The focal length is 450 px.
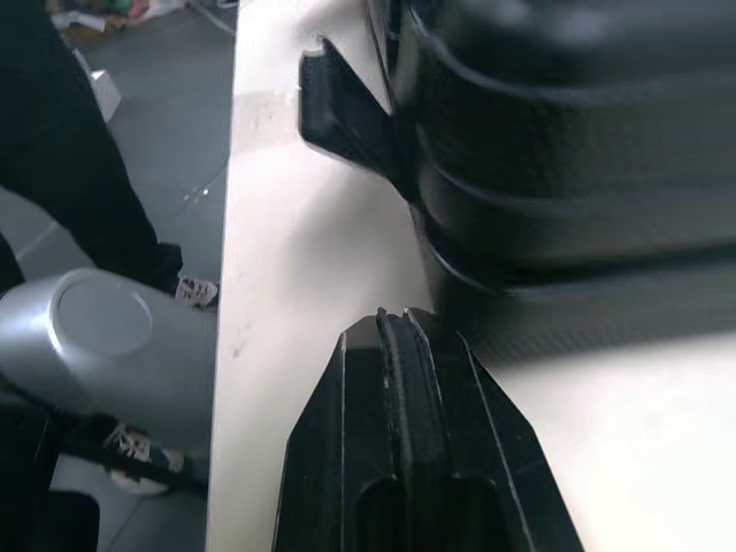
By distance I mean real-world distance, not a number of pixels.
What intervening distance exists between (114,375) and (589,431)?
0.26 meters

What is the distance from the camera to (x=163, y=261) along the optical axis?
0.90 metres

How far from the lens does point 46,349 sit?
0.799 feet

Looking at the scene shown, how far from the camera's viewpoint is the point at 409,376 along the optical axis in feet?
0.21

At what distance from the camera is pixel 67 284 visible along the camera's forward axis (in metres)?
0.26

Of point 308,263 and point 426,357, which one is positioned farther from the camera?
point 308,263

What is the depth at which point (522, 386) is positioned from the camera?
0.10m

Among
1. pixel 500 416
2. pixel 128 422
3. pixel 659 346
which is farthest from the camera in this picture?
pixel 128 422

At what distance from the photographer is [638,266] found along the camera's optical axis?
69 millimetres

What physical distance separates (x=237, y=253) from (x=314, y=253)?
24 mm

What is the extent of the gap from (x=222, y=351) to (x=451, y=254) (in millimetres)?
70

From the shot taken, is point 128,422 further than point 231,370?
Yes

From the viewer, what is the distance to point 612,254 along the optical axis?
66 millimetres

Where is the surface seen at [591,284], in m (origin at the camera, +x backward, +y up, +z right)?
(-0.070, -0.001, 0.035)

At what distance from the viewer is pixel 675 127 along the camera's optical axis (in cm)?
5.9

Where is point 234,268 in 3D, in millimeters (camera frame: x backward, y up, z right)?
(-127, 3, -37)

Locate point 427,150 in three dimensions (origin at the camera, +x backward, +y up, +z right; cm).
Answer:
(-6.3, 1.8, 0.8)

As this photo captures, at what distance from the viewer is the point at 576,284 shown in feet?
0.23

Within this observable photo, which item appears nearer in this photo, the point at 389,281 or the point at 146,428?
the point at 389,281

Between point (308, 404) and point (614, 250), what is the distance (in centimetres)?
4.9

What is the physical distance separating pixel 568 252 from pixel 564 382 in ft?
0.13

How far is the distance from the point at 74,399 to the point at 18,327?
4.9cm

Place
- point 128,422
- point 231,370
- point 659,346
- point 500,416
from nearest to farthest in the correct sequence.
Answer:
point 500,416 < point 659,346 < point 231,370 < point 128,422
